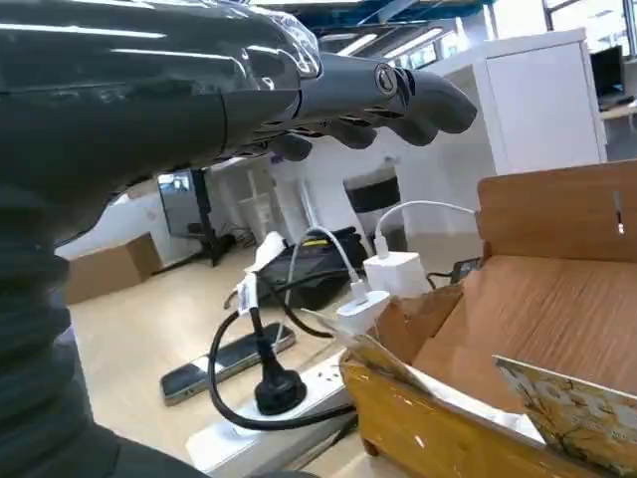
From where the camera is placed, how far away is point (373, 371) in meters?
0.23

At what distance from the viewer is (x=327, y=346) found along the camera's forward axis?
457 mm

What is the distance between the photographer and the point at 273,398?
1.006 feet

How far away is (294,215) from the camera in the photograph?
111.6 cm

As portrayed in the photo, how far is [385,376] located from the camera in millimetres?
216
